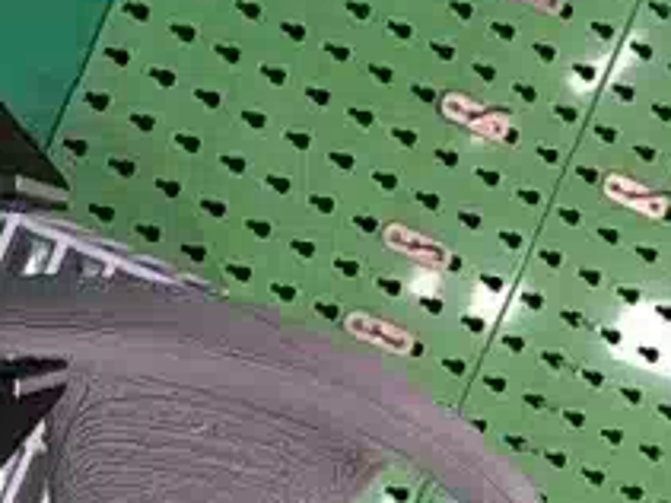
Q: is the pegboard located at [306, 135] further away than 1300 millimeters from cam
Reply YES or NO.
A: NO
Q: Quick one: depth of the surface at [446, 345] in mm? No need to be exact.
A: approx. 722 millimeters
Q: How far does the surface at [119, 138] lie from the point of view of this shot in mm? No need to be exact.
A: approx. 691 millimeters
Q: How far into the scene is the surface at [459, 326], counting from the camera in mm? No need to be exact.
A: approx. 723 millimeters
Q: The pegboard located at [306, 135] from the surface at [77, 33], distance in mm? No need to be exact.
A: approx. 234 millimeters
